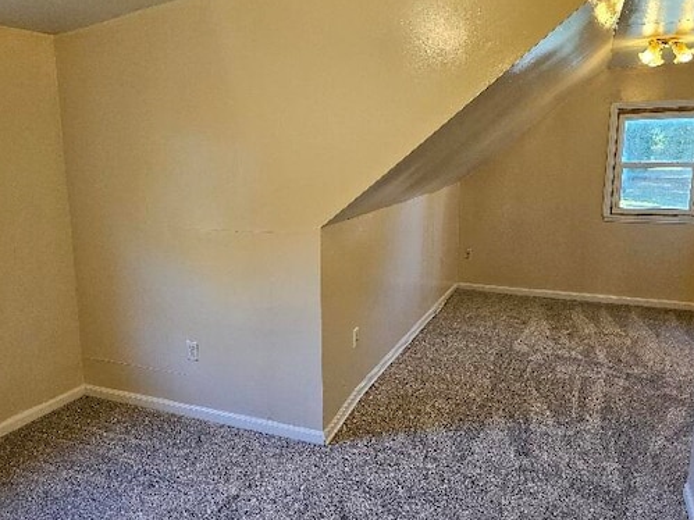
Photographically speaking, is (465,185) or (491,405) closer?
(491,405)

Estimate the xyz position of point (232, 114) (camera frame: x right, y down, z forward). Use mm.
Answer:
(-560, -712, 2624)

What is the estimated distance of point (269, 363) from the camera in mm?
2833

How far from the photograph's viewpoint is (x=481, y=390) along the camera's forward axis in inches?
136

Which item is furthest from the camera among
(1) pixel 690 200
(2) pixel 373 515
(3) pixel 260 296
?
(1) pixel 690 200

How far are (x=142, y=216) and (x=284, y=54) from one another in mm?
1206

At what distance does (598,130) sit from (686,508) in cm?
390

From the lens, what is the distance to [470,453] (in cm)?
271

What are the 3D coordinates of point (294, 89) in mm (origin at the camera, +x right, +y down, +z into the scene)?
(-245, -787, 2485)

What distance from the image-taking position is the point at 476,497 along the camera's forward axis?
2.36 m

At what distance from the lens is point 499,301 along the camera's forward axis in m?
5.61

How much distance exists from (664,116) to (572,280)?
174cm

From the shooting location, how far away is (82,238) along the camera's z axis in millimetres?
3149

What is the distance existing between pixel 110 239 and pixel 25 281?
1.62ft

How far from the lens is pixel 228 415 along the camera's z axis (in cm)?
296

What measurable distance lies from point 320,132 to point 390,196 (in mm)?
865

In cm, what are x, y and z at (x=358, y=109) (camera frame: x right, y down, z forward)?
(5, -67, 238)

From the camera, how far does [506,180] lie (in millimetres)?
5751

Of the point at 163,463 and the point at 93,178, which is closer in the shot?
the point at 163,463

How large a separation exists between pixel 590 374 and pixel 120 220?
315cm

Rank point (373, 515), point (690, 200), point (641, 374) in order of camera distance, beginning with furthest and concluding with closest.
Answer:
point (690, 200), point (641, 374), point (373, 515)

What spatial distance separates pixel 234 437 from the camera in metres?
2.83

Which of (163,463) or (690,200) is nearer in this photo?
(163,463)
